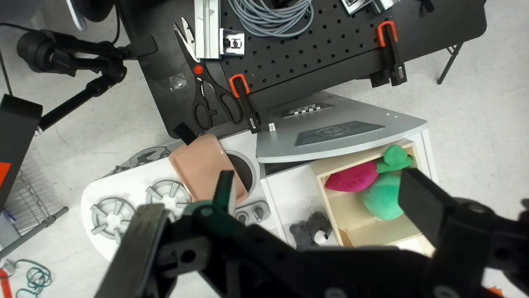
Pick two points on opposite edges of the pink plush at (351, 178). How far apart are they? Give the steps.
Physical size ≈ 3.4 cm
Endpoints: (348, 168), (356, 191)
Apparent size = √((356 − 348)² + (191 − 168)²) = 24 px
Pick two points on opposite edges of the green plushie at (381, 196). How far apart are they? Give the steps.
Physical size ≈ 6.3 cm
Endpoints: (380, 175), (384, 219)
Apparent size = √((384 − 380)² + (219 − 175)²) = 44 px
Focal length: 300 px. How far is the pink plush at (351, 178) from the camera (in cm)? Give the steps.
Distance = focal length × physical size / apparent size = 300 × 3.4 / 24 = 42.5 cm
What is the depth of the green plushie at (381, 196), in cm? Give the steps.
Distance = focal length × physical size / apparent size = 300 × 6.3 / 44 = 43.0 cm
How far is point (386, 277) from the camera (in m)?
0.08
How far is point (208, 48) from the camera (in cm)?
49.8
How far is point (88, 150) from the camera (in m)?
1.36
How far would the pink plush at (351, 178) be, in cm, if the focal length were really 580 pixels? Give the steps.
Distance = focal length × physical size / apparent size = 580 × 3.4 / 24 = 82.2 cm
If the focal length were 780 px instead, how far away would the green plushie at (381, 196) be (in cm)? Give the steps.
Distance = focal length × physical size / apparent size = 780 × 6.3 / 44 = 111.7 cm
